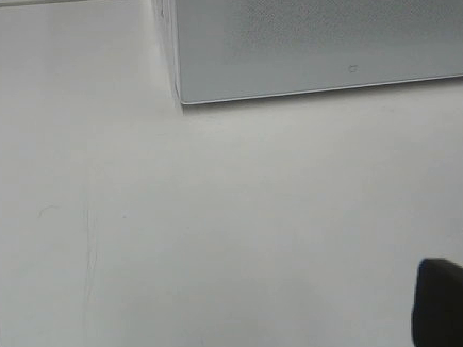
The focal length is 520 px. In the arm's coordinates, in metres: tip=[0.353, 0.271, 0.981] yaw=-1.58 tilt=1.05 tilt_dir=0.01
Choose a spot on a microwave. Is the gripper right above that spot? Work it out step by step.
Microwave: at (264, 20)
Spot straight below the gripper: below the picture
Gap right in the picture ≈ 0.050 m
Gap up in the picture ≈ 0.344 m
Picture right, in the arm's axes = (cos(yaw), sin(yaw)) = (cos(-1.58), sin(-1.58)) = (-0.009, -1.000)
Picture up, in the arm's axes = (-sin(yaw), cos(yaw)) = (1.000, -0.009)
Move = gap right · picture right + gap up · picture up = 0.050 · (-0.009, -1.000) + 0.344 · (1.000, -0.009) = (0.344, -0.053) m
Goal = tip + move = (0.353, 0.271) + (0.344, -0.053) = (0.697, 0.218) m
Distance to move = √(0.344² + (-0.053)²) = 0.348 m
Lined up (within 0.02 m)? 0.348 ≥ 0.02, so no
